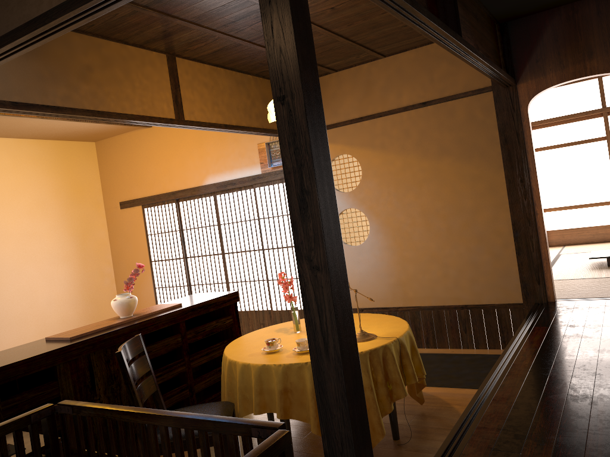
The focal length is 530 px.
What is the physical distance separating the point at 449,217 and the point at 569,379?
8.11 feet

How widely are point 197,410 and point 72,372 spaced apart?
82 cm

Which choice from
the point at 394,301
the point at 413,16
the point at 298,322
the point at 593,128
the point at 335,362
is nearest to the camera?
the point at 335,362

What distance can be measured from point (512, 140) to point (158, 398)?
371 centimetres

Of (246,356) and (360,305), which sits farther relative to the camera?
(360,305)

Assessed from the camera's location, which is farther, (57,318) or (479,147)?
(57,318)

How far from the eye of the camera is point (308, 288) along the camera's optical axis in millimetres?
1536

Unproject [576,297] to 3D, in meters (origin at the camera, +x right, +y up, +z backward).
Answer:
(2.50, -0.77, -4.85)

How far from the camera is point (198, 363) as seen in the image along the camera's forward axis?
4149mm

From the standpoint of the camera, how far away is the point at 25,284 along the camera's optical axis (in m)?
6.74

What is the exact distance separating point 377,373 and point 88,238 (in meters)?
5.71

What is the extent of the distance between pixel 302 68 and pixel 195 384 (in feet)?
10.6

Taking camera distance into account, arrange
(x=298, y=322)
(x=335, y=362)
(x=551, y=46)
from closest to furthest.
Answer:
(x=335, y=362) < (x=298, y=322) < (x=551, y=46)

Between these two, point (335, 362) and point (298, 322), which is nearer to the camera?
point (335, 362)

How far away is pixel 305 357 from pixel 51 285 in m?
5.12

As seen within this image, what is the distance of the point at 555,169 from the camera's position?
12241 mm

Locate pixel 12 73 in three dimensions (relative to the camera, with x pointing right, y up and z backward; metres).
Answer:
(-1.80, 0.86, -3.25)

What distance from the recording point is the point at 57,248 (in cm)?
718

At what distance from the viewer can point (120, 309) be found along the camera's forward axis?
151 inches

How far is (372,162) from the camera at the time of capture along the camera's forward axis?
560 cm

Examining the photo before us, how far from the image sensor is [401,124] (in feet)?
17.8

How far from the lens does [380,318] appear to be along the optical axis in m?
3.99

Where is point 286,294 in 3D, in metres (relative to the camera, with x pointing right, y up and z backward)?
(-0.13, -0.60, -3.86)
